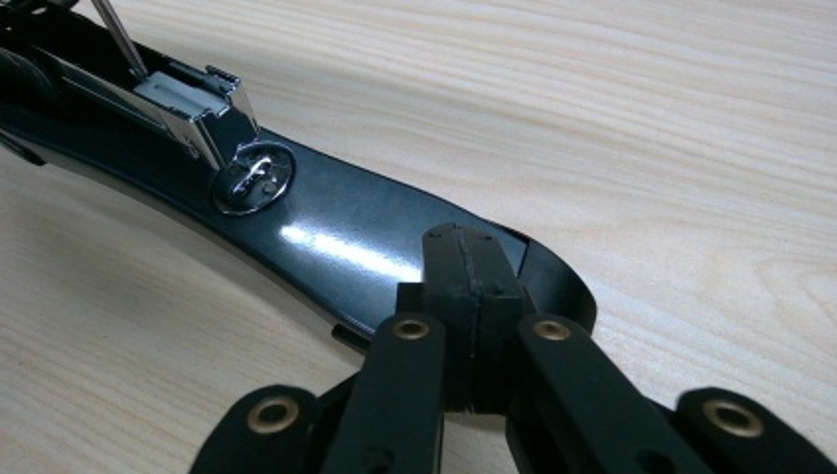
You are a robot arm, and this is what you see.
Q1. Give a pixel on the steel staple channel, and its distance along the optical axis in meters.
A1. (188, 105), 0.113 m

Q2. shiny metal anvil plate visible? Reply YES or NO.
A2. YES.

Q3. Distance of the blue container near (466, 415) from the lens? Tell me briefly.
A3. I can't see the blue container here.

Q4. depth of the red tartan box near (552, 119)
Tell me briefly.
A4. I can't spot any red tartan box.

